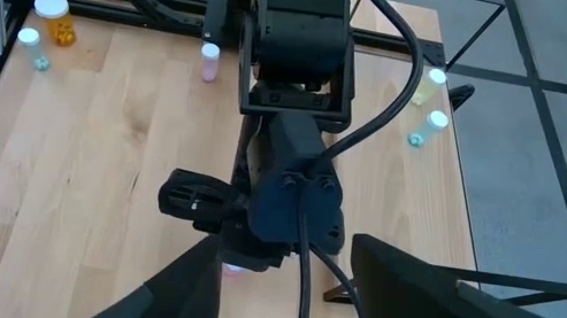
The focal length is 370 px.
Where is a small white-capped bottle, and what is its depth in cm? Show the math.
Location: (436, 123)
Opposite edges: (413, 145), (444, 113)
Apparent size = sqrt((444 - 413)^2 + (145 - 113)^2) = 45 px
True size: about 6.5 cm
Distance = focal length * true size / apparent size = 370 * 6.5 / 45 = 53.4 cm
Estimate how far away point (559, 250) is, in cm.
154.7
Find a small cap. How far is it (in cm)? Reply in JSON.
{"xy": [27, 33], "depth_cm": 52.0}
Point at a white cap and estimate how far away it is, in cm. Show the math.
Location: (50, 4)
Opposite edges: (35, 5), (68, 5)
Apparent size = 68 - 35 = 33 px
True size: about 4.7 cm
Distance = focal length * true size / apparent size = 370 * 4.7 / 33 = 52.7 cm
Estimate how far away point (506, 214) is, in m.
1.579
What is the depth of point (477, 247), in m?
1.494
